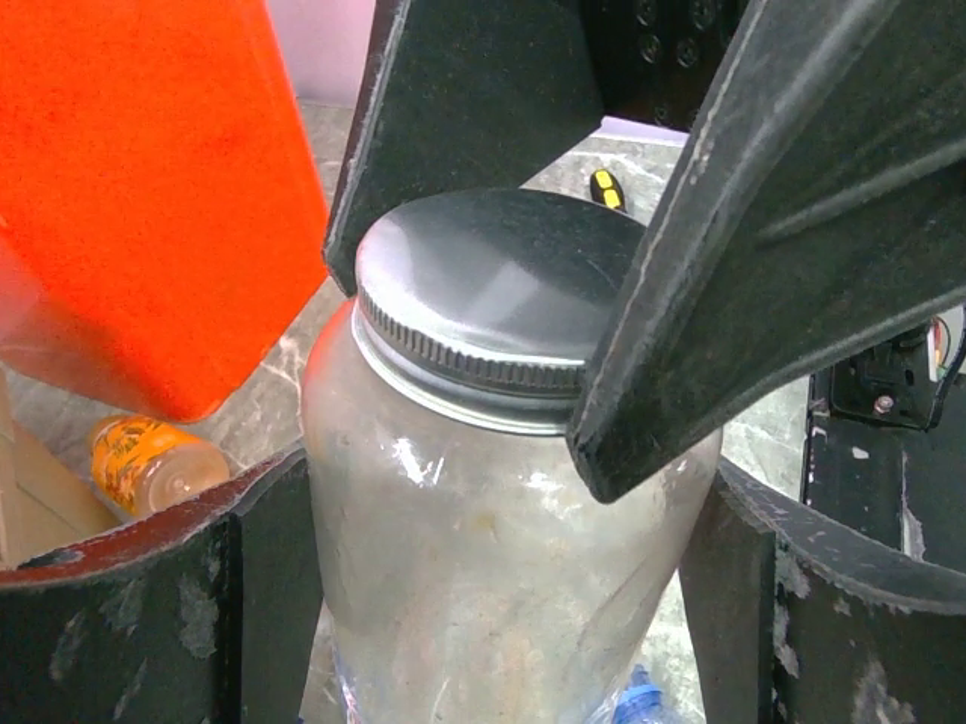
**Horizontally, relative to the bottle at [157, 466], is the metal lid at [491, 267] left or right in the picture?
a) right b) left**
a)

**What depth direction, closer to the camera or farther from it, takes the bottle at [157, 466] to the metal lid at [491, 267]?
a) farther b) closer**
b)

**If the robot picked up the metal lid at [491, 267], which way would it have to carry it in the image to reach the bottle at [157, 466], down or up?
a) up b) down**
b)

